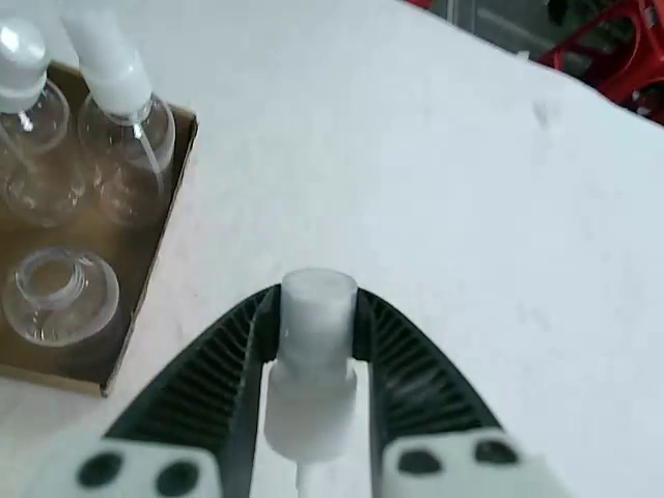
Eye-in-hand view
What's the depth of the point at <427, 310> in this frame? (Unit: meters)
0.35 meters
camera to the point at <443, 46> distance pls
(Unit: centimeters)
46 centimeters
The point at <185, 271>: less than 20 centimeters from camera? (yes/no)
no
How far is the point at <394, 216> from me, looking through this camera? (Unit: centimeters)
37 centimeters
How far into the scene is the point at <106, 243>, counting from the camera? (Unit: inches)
11 inches
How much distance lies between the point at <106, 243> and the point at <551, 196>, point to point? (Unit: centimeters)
38 centimeters
